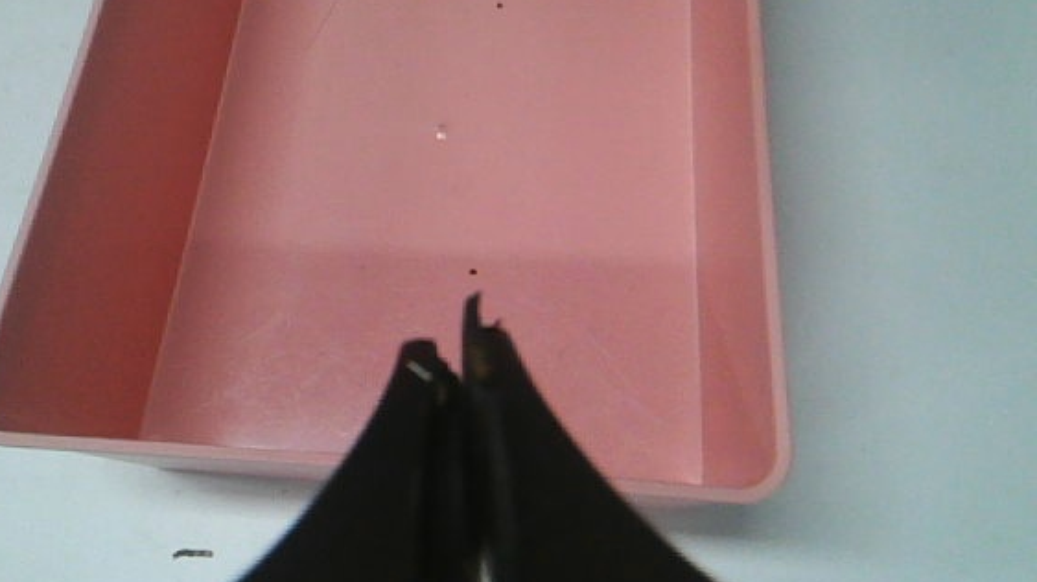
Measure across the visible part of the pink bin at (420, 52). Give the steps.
Actual size: about 23.4 cm
Edge pixels: (61, 119), (763, 119)
Apparent size = 763 - 61 = 702 px
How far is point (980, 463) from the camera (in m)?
0.326
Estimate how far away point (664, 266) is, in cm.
36.6
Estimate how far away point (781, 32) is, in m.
0.414
